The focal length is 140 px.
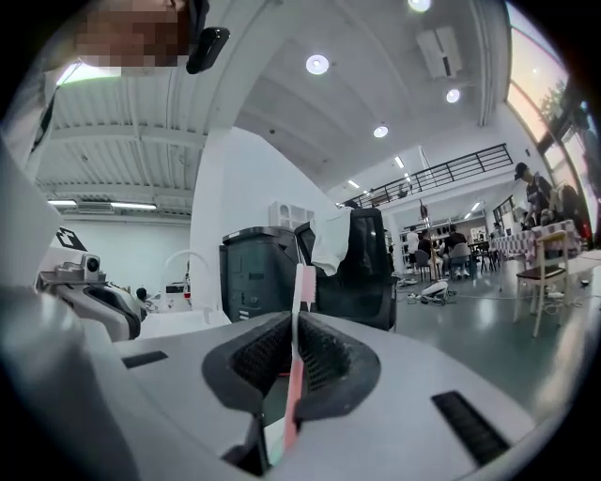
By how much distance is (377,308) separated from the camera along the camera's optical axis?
2.005 feet

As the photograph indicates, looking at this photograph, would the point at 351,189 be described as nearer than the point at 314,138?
No

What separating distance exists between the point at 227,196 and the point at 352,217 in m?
1.94

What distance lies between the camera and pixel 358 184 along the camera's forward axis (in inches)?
231.33

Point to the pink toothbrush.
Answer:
[300, 283]

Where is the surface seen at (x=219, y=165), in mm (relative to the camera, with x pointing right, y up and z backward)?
(-795, 798, -1247)

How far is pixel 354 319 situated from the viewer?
64.6 cm

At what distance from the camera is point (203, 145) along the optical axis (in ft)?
4.84

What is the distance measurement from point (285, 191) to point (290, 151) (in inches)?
147.15

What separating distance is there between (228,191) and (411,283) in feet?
13.74

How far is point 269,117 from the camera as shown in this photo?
3.90 m

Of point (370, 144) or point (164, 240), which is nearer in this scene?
point (164, 240)

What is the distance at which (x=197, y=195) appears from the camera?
3.665 ft

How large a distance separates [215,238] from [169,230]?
3658mm

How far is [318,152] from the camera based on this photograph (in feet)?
17.62

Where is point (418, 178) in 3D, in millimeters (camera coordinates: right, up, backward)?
(4363, 2344, -3894)

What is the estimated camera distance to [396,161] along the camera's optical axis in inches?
176.00

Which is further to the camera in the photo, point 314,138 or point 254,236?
point 314,138
